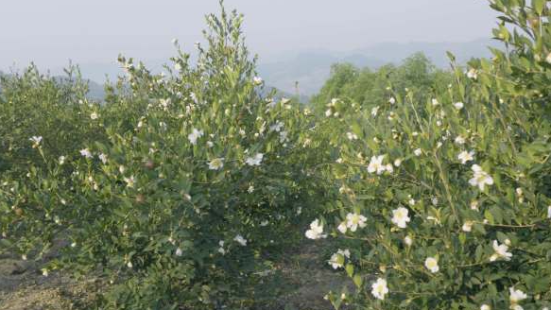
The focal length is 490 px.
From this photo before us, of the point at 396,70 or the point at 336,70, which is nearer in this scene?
the point at 396,70

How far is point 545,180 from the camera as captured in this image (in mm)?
2626

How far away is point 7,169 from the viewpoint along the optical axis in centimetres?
847

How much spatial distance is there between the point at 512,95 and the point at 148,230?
291 centimetres

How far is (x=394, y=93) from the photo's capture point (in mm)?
3612

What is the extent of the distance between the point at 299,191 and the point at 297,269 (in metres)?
1.99

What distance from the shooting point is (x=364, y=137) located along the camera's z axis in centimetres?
316

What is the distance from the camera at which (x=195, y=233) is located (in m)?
4.12

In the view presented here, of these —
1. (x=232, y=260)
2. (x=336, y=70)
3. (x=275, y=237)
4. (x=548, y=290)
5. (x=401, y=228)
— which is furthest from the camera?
(x=336, y=70)

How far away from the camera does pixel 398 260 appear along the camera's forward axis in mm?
2838

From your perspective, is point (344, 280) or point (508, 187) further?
point (344, 280)

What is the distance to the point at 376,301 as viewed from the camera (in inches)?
125

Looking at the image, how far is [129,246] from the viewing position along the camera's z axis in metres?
4.31

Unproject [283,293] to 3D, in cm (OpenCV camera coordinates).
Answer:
(9, 155, 554)

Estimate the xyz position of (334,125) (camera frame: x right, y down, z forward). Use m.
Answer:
(1.45, -0.73, 12.11)

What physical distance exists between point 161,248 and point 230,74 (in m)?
1.78

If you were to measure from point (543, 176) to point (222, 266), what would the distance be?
9.84 feet

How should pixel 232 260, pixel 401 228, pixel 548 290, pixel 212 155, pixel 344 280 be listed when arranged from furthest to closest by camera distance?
pixel 344 280
pixel 232 260
pixel 212 155
pixel 401 228
pixel 548 290

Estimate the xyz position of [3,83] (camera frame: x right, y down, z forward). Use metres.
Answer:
(-6.28, -1.65, 11.56)

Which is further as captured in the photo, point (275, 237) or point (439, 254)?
point (275, 237)

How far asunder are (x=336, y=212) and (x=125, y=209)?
363 cm

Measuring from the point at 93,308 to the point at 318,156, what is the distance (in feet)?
12.9

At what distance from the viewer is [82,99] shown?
9.66m
